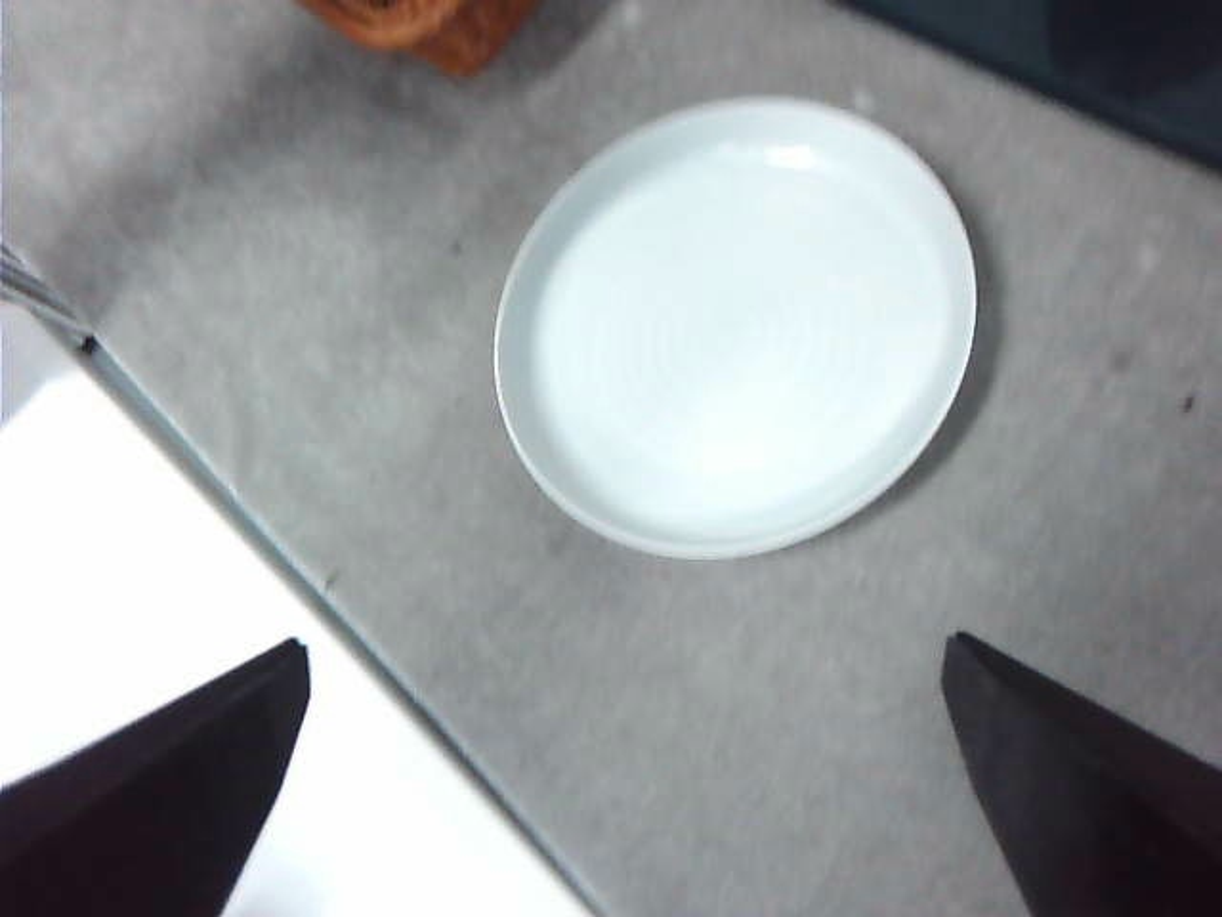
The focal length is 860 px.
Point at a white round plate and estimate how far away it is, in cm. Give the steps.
Position in the image: (736, 323)
Endpoints: (497, 328), (972, 328)
Size in the image = 972 - 497 = 475 px
Physical size ≈ 18.4 cm
Depth = focal length · physical size / size in the image = 860 · 18.4 / 475 = 33.3 cm
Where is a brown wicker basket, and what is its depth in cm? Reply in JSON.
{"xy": [455, 37], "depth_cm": 39.8}
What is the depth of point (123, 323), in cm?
45.6
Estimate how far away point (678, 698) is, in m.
0.31
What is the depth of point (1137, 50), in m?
0.32
